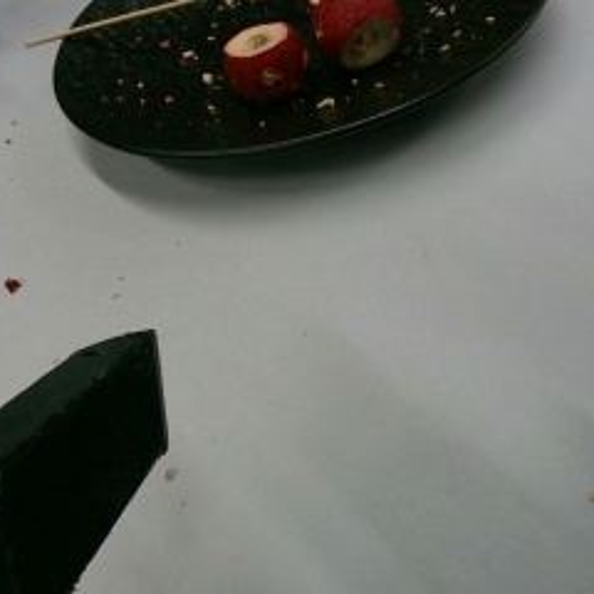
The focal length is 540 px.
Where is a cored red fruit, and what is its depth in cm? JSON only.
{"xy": [266, 53], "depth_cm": 18.4}
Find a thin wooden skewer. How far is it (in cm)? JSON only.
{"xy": [90, 28], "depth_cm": 24.1}
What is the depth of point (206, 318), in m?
0.16
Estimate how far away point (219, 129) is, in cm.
18.5
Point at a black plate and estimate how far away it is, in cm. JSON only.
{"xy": [147, 97], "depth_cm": 21.3}
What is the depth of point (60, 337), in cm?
16.6
